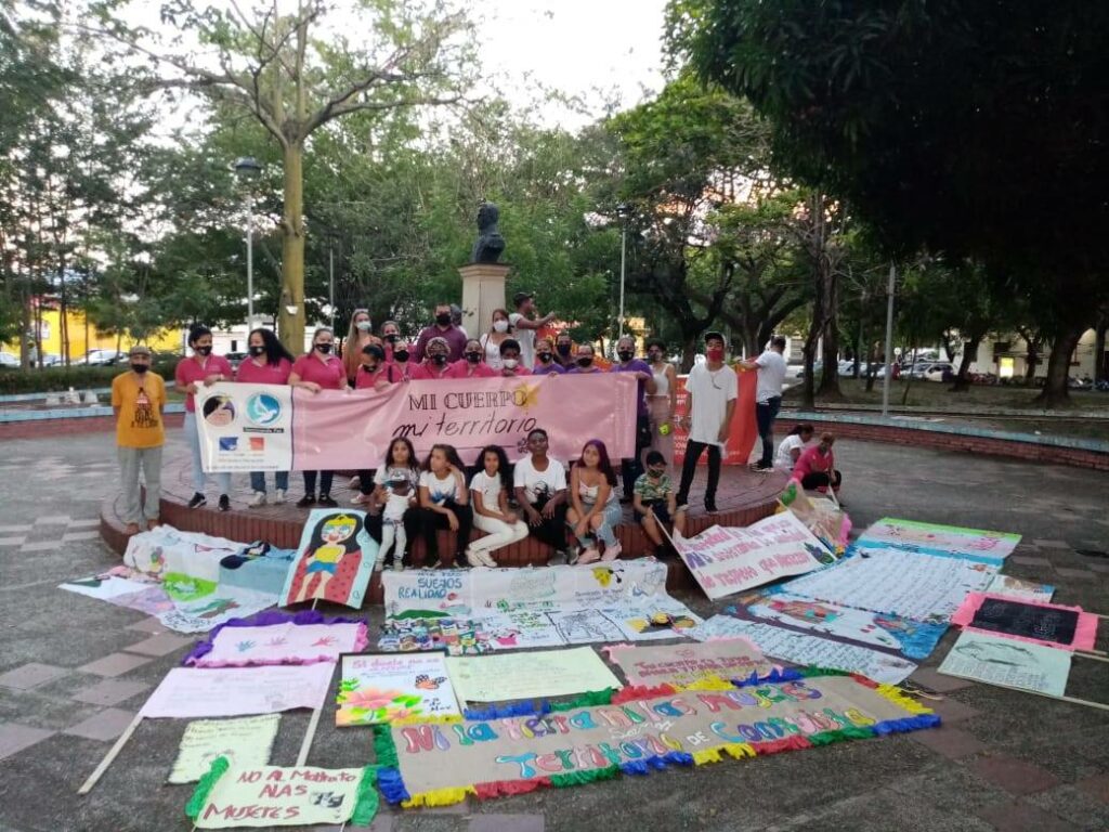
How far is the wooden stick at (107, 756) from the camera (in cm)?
360.0
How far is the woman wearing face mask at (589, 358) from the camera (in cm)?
735.9
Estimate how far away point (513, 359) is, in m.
7.473
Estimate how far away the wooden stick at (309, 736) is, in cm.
378.3
